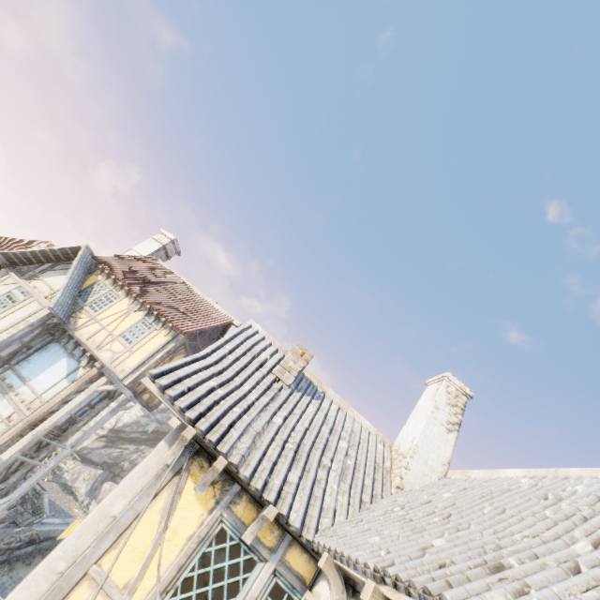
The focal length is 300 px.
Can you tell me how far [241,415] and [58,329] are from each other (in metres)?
12.8

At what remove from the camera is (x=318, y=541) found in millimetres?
4098

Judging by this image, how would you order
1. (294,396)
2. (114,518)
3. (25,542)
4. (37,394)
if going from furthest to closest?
1. (25,542)
2. (37,394)
3. (294,396)
4. (114,518)

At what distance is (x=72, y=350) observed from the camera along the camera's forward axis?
1317 cm

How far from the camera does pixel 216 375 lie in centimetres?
585

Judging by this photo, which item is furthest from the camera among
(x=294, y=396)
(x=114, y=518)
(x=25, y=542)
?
(x=25, y=542)

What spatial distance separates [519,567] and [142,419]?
48.3 m

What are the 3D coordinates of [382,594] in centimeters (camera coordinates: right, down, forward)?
(73, 263, 268)

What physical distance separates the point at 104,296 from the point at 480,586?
646 inches

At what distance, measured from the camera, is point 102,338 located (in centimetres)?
1316

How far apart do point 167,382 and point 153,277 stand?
13.0 m

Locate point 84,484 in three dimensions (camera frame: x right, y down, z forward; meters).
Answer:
(-25.84, 22.13, 36.03)

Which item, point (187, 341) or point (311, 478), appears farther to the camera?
point (187, 341)

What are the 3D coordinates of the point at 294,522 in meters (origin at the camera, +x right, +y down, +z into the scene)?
(-0.07, 3.23, 4.35)

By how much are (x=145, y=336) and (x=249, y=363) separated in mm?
8724

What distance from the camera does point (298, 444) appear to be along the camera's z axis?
575cm

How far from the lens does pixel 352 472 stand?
612 centimetres

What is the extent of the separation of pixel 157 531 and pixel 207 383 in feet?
7.10

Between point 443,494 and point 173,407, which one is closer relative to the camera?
point 173,407

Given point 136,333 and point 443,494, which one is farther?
point 136,333

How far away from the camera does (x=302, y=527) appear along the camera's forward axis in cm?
439

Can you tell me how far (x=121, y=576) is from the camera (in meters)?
3.96

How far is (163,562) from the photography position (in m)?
4.13
